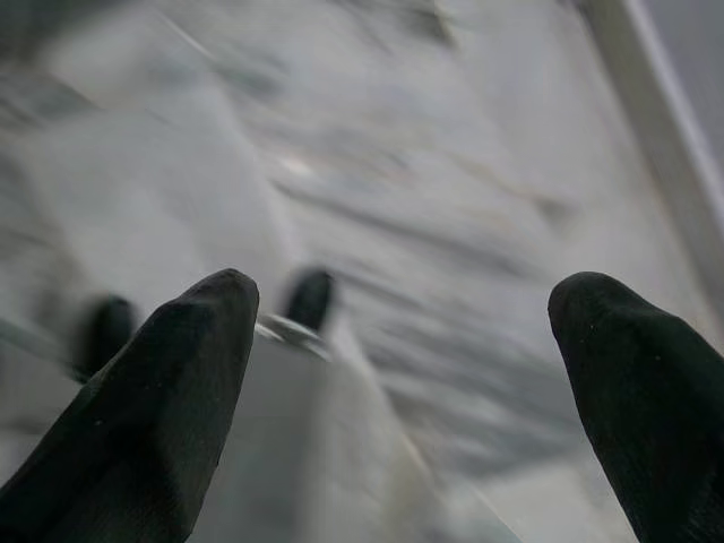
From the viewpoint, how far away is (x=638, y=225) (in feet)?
2.523

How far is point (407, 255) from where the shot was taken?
2.112 ft

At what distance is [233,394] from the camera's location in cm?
8.6

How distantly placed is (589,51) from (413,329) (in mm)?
566

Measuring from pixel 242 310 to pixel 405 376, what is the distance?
0.580 m

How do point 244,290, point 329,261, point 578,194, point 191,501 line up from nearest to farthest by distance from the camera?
point 191,501
point 244,290
point 329,261
point 578,194

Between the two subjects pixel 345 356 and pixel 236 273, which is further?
pixel 345 356

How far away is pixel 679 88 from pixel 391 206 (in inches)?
17.44

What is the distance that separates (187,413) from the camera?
2.55 inches

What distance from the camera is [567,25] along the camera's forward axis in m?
0.766

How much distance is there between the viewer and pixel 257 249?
2.041ft

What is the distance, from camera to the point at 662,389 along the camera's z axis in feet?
0.211

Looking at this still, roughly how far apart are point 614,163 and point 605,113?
3.38 inches

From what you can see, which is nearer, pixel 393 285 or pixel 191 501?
pixel 191 501

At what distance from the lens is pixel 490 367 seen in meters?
0.660

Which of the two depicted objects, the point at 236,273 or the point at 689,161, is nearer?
the point at 236,273

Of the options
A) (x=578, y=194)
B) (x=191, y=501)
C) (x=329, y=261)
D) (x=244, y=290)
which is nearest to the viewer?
(x=191, y=501)

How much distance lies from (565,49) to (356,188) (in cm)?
45.5

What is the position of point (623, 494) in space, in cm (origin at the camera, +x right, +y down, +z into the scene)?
(4.3, 3.7, 7.4)

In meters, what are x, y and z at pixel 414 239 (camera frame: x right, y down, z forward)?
(0.075, -0.040, 0.646)

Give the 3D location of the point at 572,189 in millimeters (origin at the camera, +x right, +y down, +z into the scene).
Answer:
(351, -130, 755)

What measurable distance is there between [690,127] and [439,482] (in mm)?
633

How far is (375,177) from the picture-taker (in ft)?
2.110
